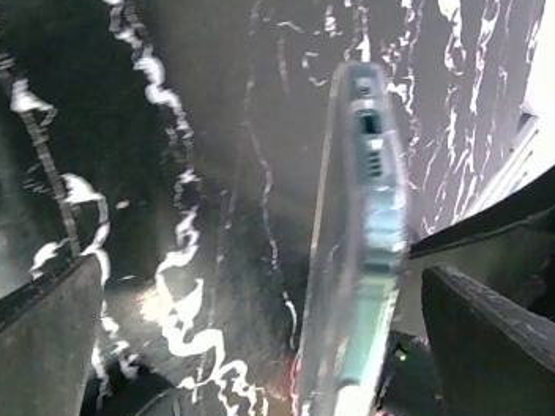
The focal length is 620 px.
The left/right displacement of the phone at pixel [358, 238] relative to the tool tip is 0.7 in to the right.
